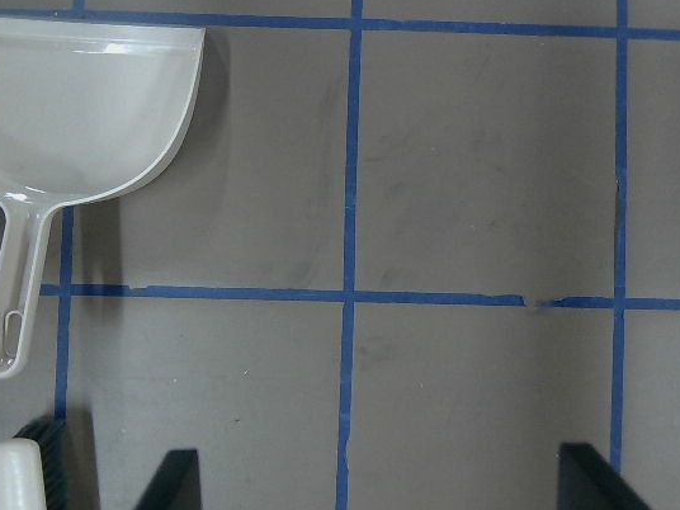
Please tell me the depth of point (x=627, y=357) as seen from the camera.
Approximately 51.7 centimetres.

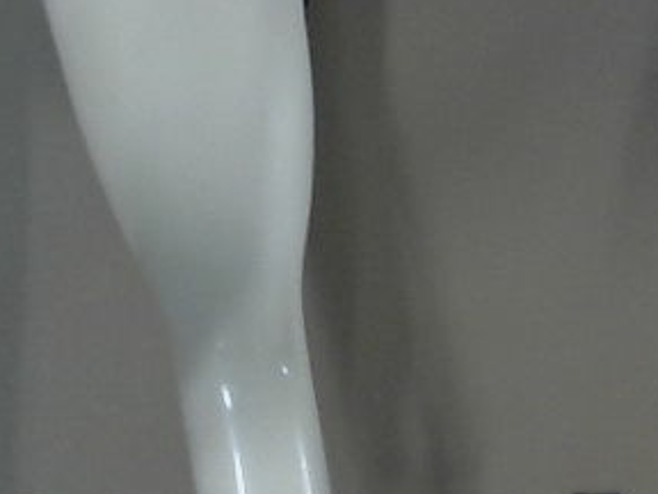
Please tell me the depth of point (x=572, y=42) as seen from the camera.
Approximately 21.9 centimetres.

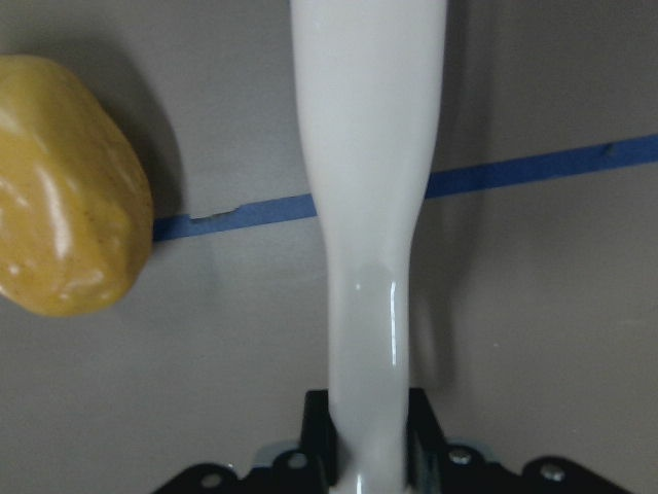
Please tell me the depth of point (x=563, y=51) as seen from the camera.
Approximately 16.1 centimetres.

